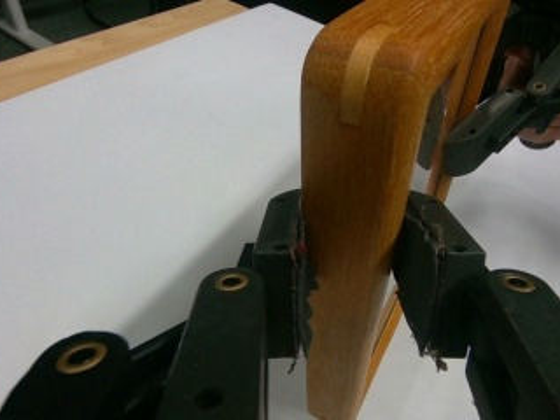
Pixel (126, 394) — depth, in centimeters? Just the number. 6.0
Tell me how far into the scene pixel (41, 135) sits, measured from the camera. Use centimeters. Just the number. 30.9
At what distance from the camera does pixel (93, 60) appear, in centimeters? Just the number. 42.6
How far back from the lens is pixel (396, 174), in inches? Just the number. 2.8
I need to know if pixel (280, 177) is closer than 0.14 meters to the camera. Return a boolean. False
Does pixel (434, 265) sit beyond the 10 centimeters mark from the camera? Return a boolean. False
